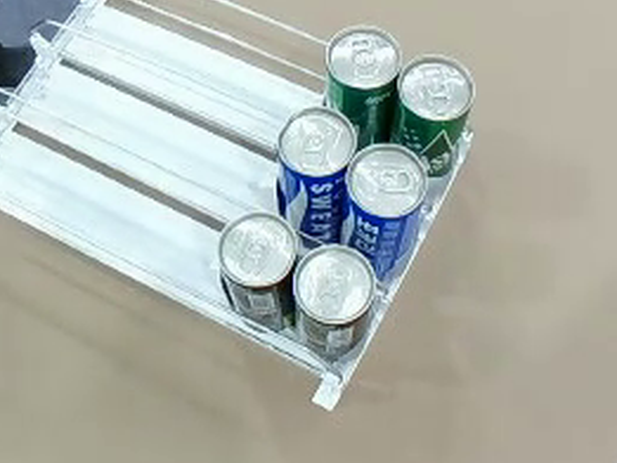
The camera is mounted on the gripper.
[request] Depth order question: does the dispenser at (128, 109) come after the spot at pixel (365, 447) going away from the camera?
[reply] yes
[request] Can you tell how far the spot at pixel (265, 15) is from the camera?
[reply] Around 751 millimetres.
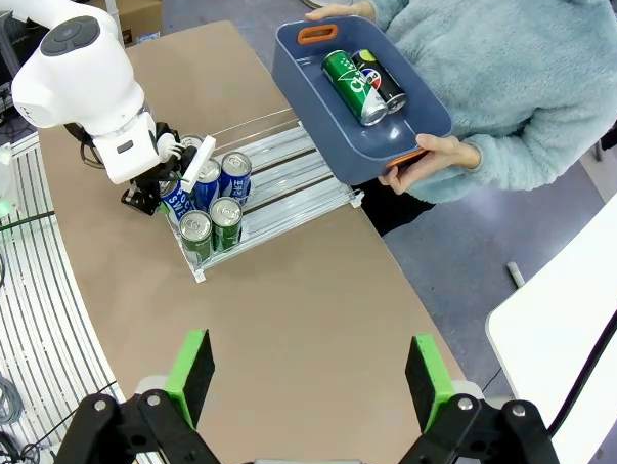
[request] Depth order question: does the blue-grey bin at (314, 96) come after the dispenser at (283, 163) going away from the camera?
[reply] no
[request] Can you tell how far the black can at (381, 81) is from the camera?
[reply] Around 565 millimetres.
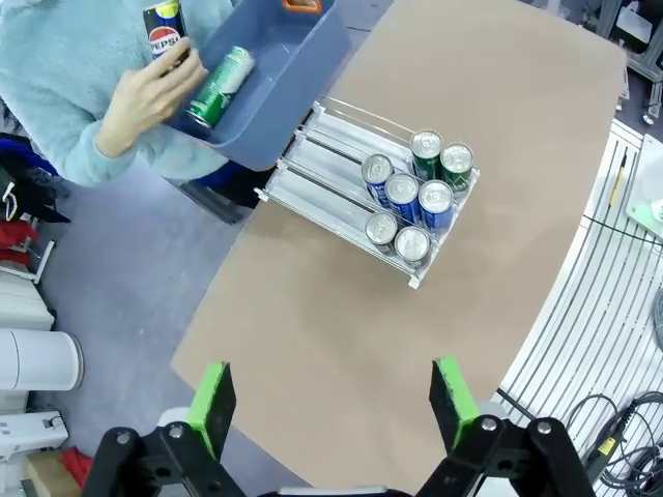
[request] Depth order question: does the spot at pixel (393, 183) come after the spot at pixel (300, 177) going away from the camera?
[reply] no
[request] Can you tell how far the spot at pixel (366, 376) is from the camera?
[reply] Around 657 millimetres.
